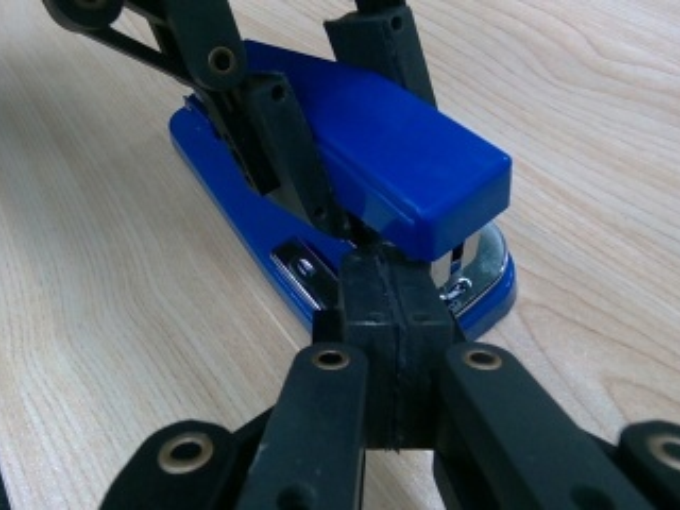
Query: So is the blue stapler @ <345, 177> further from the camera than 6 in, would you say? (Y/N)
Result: N.
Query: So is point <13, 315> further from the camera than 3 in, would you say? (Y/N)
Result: Y.
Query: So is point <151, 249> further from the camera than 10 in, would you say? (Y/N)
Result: N.
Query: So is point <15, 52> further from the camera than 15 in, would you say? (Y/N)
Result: N.
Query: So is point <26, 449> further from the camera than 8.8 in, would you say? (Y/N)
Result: N.
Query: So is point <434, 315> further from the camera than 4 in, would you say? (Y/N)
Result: N.
